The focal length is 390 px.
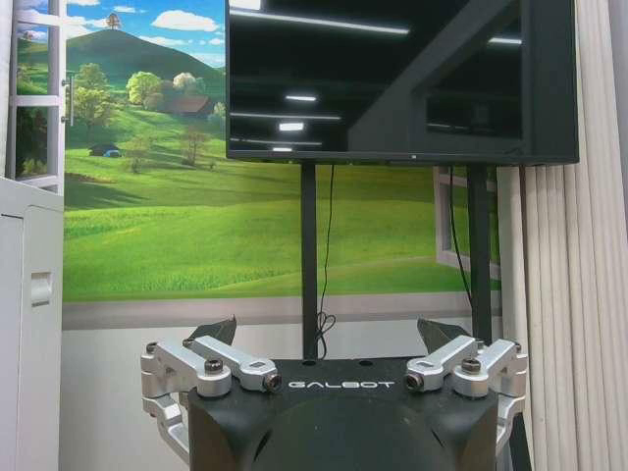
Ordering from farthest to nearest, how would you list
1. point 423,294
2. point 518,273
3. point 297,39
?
point 423,294, point 518,273, point 297,39

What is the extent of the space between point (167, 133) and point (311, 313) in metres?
0.710

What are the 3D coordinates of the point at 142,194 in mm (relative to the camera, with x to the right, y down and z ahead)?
(-512, -136, 1182)

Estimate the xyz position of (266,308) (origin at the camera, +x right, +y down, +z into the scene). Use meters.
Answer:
(-0.132, 0.216, 1.194)

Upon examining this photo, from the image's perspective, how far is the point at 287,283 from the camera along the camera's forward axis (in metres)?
1.202

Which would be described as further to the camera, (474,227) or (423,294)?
(423,294)

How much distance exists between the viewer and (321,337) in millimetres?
1172

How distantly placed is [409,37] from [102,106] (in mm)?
930

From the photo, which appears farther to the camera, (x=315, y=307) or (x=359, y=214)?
(x=359, y=214)

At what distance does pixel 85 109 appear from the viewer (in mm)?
1181

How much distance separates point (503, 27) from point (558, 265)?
0.690 meters

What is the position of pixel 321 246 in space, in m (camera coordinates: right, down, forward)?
(0.038, 0.025, 1.214)

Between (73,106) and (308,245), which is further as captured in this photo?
(73,106)

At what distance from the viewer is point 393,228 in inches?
48.63

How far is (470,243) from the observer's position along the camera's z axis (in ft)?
3.817

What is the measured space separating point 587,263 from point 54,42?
175.2cm

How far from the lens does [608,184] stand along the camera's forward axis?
3.770ft

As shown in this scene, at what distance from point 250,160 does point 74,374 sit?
2.749 feet

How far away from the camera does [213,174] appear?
1.201 m

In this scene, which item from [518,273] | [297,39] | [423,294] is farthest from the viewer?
[423,294]

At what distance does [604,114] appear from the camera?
3.810 feet

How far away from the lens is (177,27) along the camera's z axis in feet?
3.982

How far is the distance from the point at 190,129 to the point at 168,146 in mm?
89
